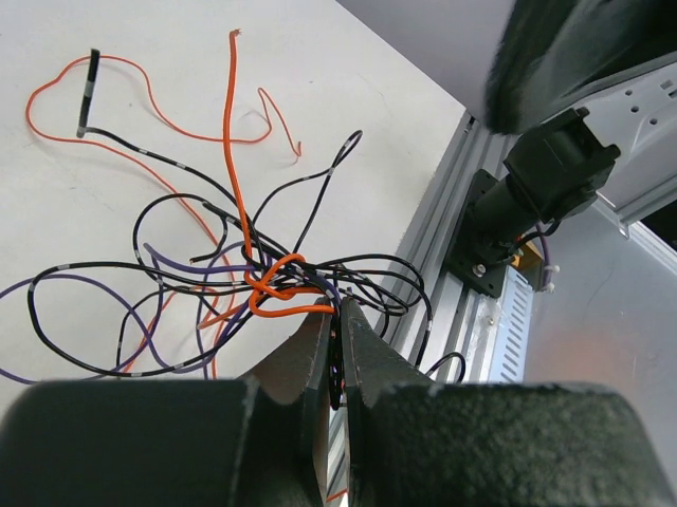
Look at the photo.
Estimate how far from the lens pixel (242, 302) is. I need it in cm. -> Around 29.9cm.
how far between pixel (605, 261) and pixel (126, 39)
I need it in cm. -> Around 66.5cm.
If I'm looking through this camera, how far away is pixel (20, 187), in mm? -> Around 263mm.
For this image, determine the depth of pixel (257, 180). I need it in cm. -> Around 36.6cm.
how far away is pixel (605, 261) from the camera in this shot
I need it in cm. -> Around 60.9cm.
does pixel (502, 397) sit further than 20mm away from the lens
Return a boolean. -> True
